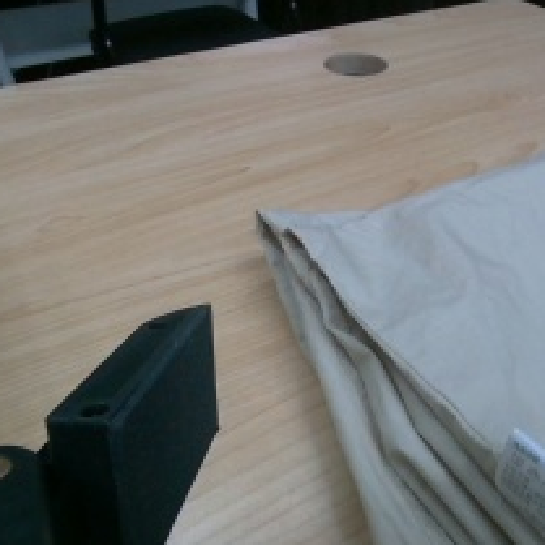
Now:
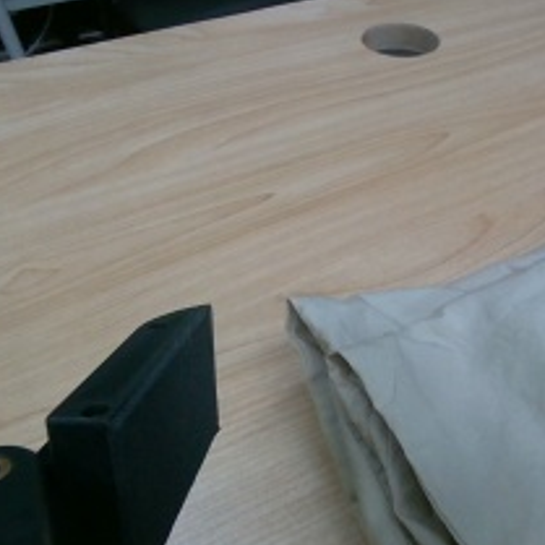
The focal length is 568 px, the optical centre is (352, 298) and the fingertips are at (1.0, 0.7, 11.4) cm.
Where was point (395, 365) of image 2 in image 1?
[328, 239]
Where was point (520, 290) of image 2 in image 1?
[420, 200]
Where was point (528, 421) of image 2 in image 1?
[418, 272]
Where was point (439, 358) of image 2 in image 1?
[361, 240]
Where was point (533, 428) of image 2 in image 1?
[422, 276]
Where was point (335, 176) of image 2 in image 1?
[298, 155]
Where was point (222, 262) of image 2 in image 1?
[210, 210]
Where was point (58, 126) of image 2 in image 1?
[79, 125]
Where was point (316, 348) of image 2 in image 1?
[276, 241]
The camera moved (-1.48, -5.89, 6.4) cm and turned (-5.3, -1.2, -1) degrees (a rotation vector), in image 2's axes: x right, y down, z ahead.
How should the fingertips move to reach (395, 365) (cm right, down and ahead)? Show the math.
Match in image 1: (328, 239)
Lens distortion: small
Without the rotation = (328, 239) rotated by (5.3, 1.2, 1) degrees = (341, 185)
Disparity in y = 185 − 365 = -180 px
Pixels from centre = 185 − 298 = -113 px
Depth = (focal length × move down − pixels from centre × move ahead) / disparity = (568 × (-5.89) − (-113) × 6.4) / (-180) = (-3345.52 − (-723.2)) / (-180) = -2622.32 / (-180) = 14.6 cm
Right of the camera = (x − centre x) × depth / focal length = (395 − 352) × 14.6 / 568 = 1.1 cm
Down from the camera = (y − centre y) × depth / focal length = (365 − 298) × 14.6 / 568 = 1.7 cm
Offset = (right, down, depth) − fingertips = (1.1, 1.7, 14.6) − (1.0, 0.7, 11.4) = (0.1, 1.0, 3.2) cm
If I closed now, would that point be between the fingertips? no
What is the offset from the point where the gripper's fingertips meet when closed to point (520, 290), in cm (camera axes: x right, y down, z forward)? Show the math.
Match in image 1: (420, 200)
Lens distortion: small
Without the rotation = (420, 200) rotated by (5.3, 1.2, 1) degrees = (436, 146)
Disparity in y = 146 − 290 = -144 px
Pixels from centre = 146 − 298 = -152 px
Depth = (focal length × move down − pixels from centre × move ahead) / disparity = (568 × (-5.89) − (-152) × 6.4) / (-144) = (-3345.52 − (-972.8)) / (-144) = -2372.72 / (-144) = 16.5 cm
Right of the camera = (x − centre x) × depth / focal length = (520 − 352) × 16.5 / 568 = 4.9 cm
Down from the camera = (y − centre y) × depth / focal length = (290 − 298) × 16.5 / 568 = -0.2 cm
Offset = (right, down, depth) − fingertips = (4.9, -0.2, 16.5) − (1.0, 0.7, 11.4) = (3.9, -0.9, 5.1) cm
If I closed now, would that point be between the fingertips? no
